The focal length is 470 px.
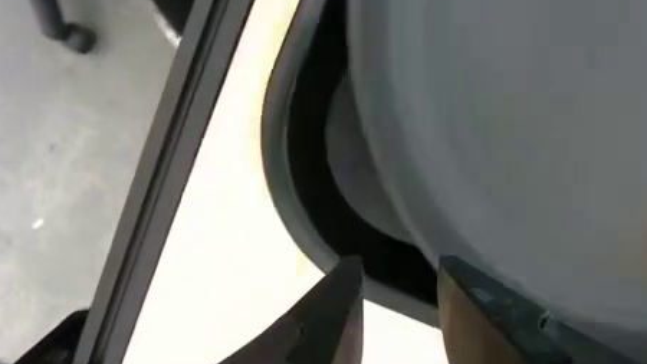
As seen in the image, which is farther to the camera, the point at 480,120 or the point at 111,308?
the point at 111,308

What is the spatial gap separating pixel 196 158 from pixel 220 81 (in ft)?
0.110

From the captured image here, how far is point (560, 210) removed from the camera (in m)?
0.182

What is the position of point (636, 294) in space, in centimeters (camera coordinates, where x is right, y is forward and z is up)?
(13.5, 18.7, -4.8)

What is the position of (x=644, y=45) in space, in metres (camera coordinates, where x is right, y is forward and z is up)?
(0.121, 0.165, 0.052)

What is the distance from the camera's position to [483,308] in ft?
0.249

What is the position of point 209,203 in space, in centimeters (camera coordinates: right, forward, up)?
(-4.7, 19.8, -0.9)

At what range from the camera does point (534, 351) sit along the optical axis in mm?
61

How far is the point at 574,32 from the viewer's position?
0.542 feet

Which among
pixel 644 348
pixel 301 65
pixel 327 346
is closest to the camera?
pixel 327 346

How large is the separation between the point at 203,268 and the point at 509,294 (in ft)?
0.503

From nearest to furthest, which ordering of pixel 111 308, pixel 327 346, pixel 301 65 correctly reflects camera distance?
pixel 327 346
pixel 301 65
pixel 111 308

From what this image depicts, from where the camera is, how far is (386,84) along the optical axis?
0.510ft

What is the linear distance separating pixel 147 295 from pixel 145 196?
4.6 cm

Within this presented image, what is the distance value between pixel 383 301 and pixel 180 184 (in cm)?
9.7

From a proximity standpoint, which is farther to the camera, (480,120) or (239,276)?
(239,276)

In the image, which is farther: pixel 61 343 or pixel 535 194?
pixel 61 343

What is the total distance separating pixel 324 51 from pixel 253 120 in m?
0.041

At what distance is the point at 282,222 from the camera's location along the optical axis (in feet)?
0.609

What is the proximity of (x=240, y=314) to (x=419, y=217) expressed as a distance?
98 millimetres

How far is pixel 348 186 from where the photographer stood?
7.05 inches

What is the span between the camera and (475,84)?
6.51 inches

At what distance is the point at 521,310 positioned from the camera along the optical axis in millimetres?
74
